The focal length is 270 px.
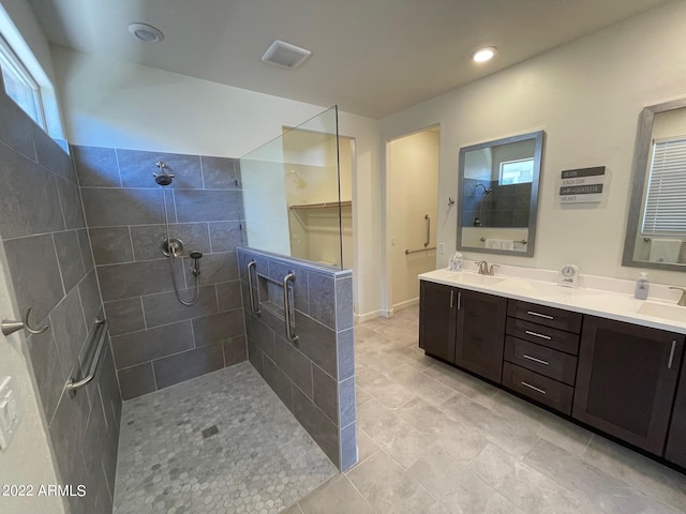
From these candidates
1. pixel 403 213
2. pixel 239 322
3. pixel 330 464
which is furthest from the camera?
pixel 403 213

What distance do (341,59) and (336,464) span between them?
285 cm

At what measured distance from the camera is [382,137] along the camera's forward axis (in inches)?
141

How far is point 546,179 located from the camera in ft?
7.29

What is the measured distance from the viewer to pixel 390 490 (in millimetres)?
1465

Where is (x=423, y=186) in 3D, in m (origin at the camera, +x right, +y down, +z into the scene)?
(1.23, -1.06, 4.10)

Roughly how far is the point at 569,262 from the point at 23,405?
302cm

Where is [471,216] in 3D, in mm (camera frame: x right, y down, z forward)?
(1303, -409, 2756)

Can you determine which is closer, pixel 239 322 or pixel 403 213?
pixel 239 322

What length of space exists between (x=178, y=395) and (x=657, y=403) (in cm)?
327

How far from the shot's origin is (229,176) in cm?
258

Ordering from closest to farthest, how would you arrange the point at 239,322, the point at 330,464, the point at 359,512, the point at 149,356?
1. the point at 359,512
2. the point at 330,464
3. the point at 149,356
4. the point at 239,322

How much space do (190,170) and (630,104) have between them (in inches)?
130

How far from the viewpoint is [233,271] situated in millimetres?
2691

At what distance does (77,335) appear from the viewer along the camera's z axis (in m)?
1.34

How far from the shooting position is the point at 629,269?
189 cm

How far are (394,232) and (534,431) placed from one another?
2584mm

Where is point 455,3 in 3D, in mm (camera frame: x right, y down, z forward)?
(653, -1479, 1580)

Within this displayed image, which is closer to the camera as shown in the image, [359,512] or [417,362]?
[359,512]

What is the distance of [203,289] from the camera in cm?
255

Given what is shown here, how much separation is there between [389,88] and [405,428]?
2.96 metres

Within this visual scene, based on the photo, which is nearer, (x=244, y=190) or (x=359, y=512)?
(x=359, y=512)

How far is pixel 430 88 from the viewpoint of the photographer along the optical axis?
2.68 m
